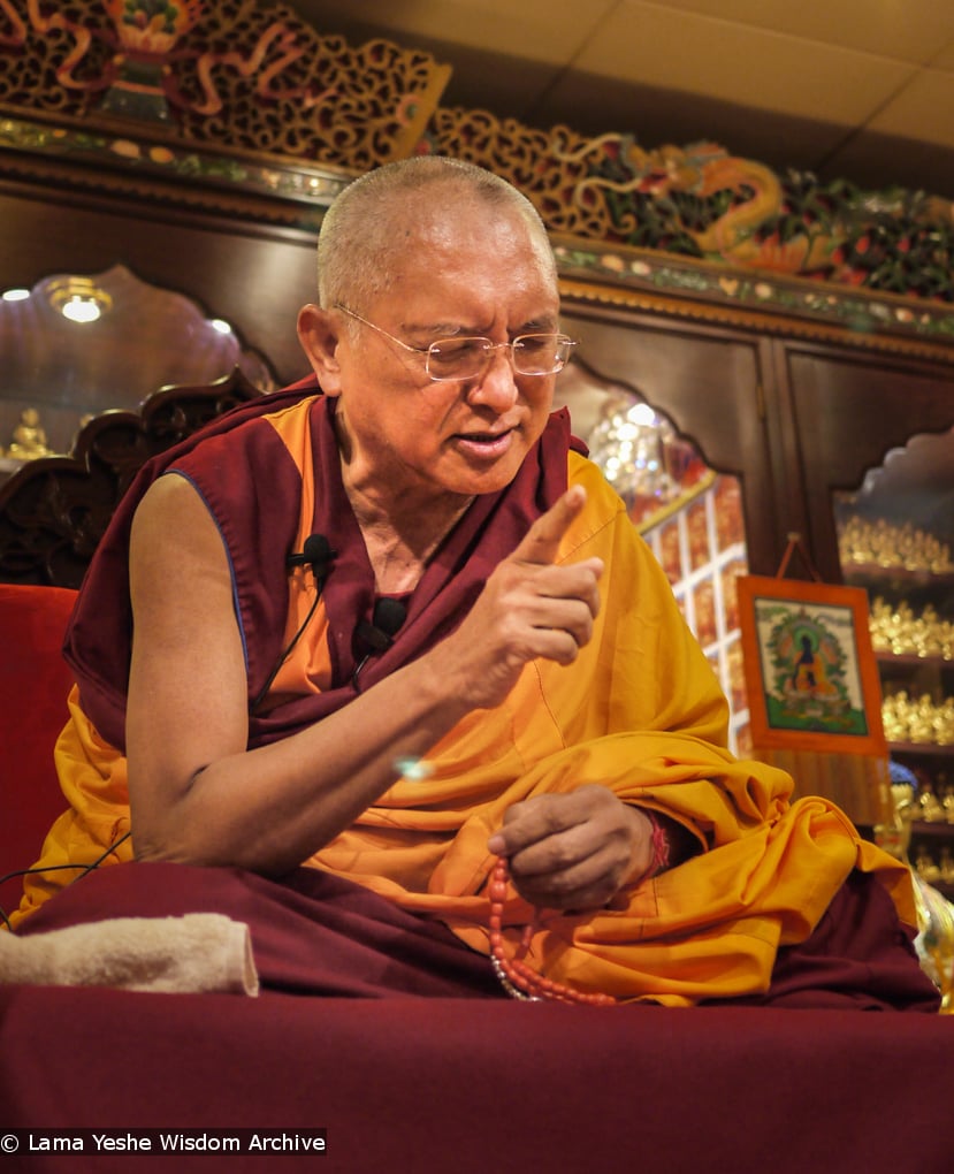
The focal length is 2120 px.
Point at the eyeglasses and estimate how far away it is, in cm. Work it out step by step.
Position in the image: (482, 353)
Edge pixels: (335, 306), (567, 358)
Span in the image = sqrt((567 - 335)^2 + (358 - 306)^2) = 238 px
True span ≈ 14.5 cm
Depth = focal length * true span / span in the image = 2120 * 14.5 / 238 = 129.2 cm
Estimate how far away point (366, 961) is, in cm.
112.7
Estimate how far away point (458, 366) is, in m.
1.29
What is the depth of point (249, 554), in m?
1.28
